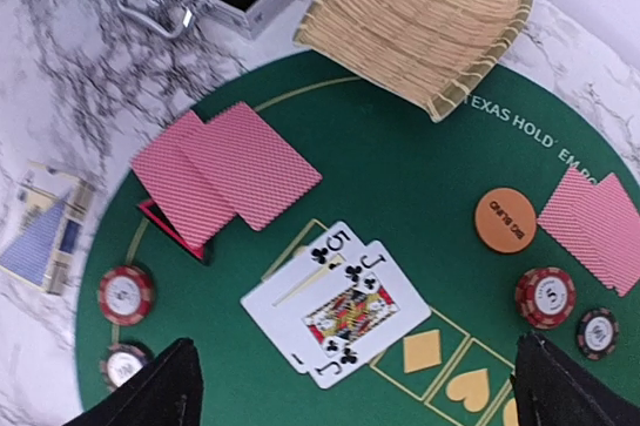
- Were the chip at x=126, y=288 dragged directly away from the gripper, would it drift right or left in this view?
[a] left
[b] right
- a
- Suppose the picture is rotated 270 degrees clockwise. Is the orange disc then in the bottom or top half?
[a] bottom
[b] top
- b
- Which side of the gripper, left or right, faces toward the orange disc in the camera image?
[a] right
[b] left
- a
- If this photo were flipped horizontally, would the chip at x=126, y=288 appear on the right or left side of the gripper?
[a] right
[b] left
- a
